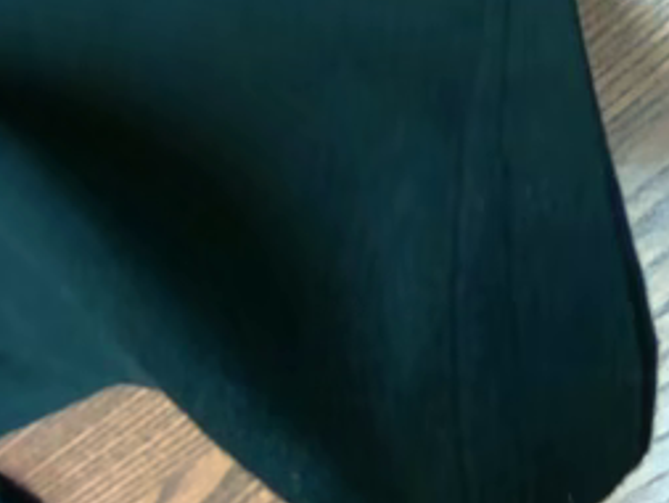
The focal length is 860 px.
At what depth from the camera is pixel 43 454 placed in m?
0.344

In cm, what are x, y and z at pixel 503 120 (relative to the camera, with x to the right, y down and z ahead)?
(4.1, -3.1, 20.1)

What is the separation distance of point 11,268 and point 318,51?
129 millimetres

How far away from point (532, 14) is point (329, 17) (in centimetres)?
5.2

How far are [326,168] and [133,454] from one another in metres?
0.151

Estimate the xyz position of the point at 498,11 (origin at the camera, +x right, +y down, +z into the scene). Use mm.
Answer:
(39, -57, 200)

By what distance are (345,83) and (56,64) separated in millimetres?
92

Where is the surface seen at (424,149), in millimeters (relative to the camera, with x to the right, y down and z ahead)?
(23, -25, 212)

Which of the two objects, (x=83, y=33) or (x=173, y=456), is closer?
(x=83, y=33)

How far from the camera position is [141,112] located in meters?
0.254

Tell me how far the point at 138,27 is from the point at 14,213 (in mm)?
71

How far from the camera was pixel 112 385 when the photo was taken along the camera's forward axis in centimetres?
31.2

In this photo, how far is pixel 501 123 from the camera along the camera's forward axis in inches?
7.92

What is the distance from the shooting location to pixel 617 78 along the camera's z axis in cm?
20.3

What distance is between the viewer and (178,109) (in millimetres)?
249

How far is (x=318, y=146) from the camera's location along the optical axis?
228mm

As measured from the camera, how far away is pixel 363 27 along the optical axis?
0.215m

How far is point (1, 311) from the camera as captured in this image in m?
0.303

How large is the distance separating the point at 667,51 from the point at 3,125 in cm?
19.4
